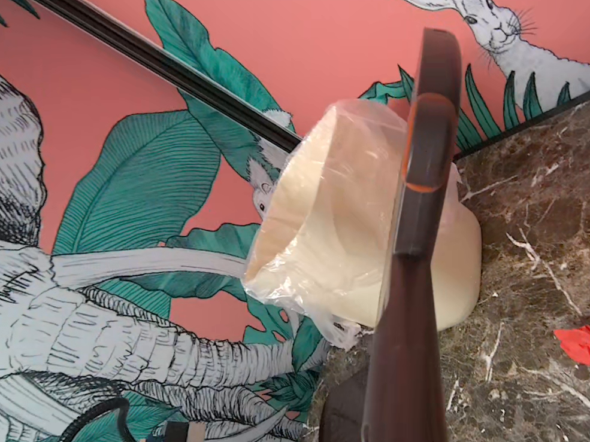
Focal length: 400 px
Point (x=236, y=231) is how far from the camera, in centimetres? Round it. 92 cm
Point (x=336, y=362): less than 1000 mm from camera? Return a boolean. True
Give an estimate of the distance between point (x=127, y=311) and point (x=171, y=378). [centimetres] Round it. 14 cm
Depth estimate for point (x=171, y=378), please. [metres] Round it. 0.83 m
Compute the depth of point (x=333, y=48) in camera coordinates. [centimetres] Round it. 69 cm
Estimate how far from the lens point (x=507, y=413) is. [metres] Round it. 0.39 m
